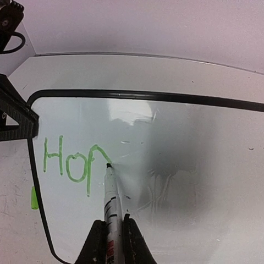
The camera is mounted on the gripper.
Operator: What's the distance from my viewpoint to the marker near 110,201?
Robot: Looks like 4 inches.
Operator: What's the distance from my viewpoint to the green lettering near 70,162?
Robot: Looks like 6 inches.
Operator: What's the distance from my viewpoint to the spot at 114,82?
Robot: Looks like 19 inches.
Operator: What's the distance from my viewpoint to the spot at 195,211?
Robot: Looks like 6 inches.
